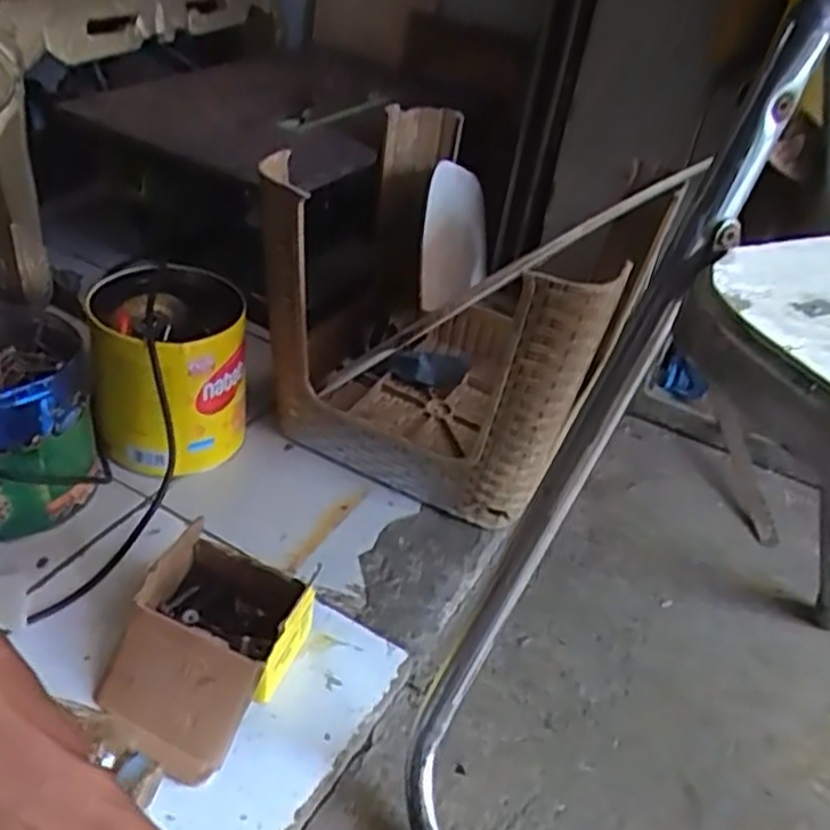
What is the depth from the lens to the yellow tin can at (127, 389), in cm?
79.1
